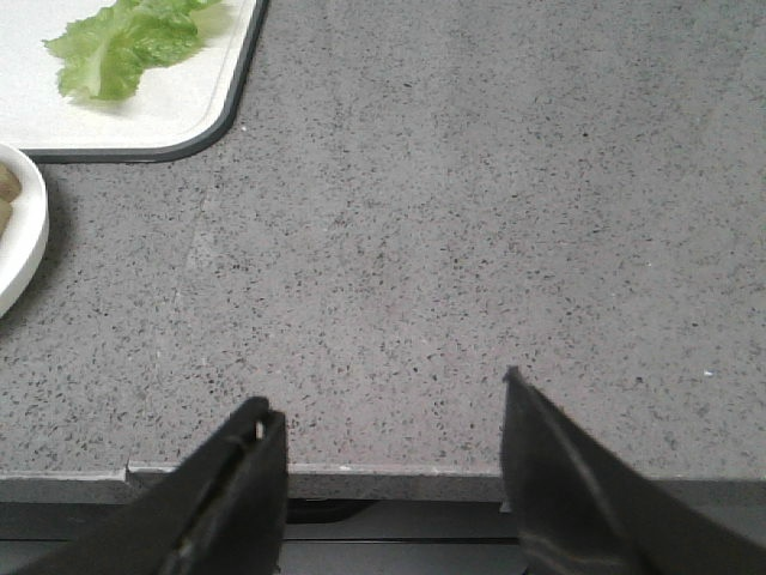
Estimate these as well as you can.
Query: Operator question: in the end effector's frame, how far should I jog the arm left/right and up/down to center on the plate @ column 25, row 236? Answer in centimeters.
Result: Move 20.1 cm left and 2.6 cm down.
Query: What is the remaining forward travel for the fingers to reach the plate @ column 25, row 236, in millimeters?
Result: 217 mm more.
